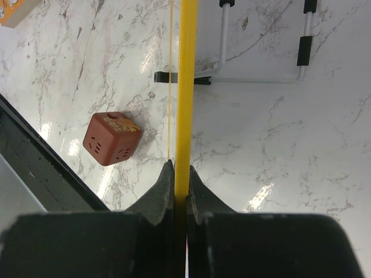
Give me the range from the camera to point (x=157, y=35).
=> approximately 12.1 inches
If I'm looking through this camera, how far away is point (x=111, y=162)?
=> approximately 12.7 inches
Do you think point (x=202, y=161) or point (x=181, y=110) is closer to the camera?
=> point (x=181, y=110)
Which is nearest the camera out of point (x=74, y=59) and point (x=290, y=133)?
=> point (x=290, y=133)
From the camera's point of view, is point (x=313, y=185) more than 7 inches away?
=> yes
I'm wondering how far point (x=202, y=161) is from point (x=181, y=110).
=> approximately 8.6 inches
